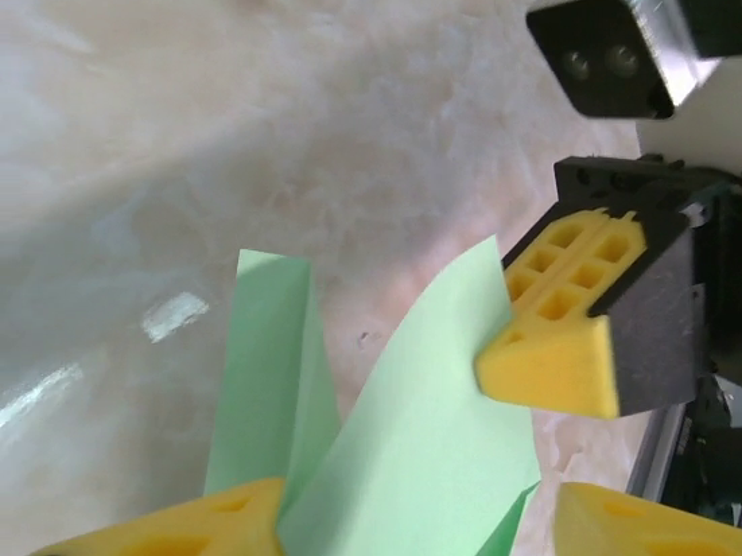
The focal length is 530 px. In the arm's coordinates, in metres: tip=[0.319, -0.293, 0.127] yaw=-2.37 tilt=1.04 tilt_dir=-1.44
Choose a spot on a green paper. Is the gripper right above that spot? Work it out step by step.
Green paper: pixel (428, 463)
Going straight down, the gripper lands at: (178, 492)
Error right in the picture ≈ 0.026 m
Error up in the picture ≈ 0.008 m
Picture right, in the arm's axes = (cos(yaw), sin(yaw)) = (cos(-2.37), sin(-2.37)) = (-0.717, -0.697)
Picture up, in the arm's axes = (-sin(yaw), cos(yaw)) = (0.697, -0.717)
Move = error right × picture right + error up × picture up = 0.026 × (-0.717, -0.697) + 0.008 × (0.697, -0.717) = (-0.013, -0.024) m
Goal = tip + move = (0.319, -0.293) + (-0.013, -0.024) = (0.306, -0.317) m
Distance to move = √((-0.013)² + (-0.024)²) = 0.027 m
Lined up (within 0.02 m)? 0.027 ≥ 0.02, so no
